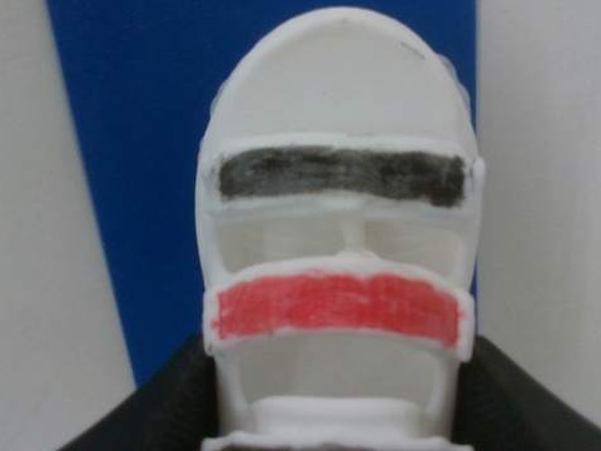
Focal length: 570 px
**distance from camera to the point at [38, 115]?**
0.138 meters

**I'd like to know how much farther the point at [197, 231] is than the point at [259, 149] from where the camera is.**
0.059 meters

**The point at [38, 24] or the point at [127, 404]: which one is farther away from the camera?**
The point at [38, 24]

